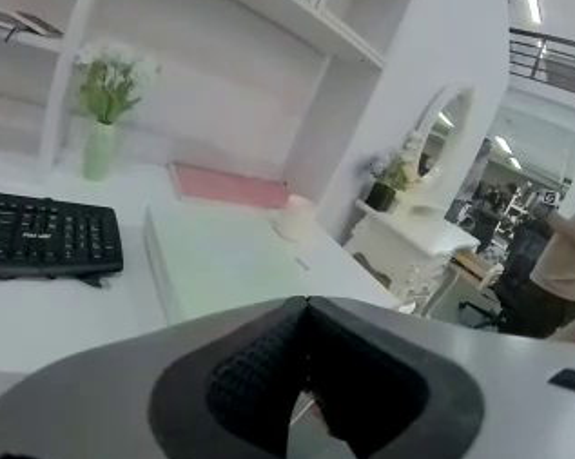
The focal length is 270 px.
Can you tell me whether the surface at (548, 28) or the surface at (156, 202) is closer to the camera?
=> surface at (156, 202)
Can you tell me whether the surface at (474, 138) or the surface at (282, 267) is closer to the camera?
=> surface at (282, 267)
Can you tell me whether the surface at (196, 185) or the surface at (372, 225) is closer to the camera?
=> surface at (196, 185)
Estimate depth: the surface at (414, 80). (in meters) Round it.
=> 1.04
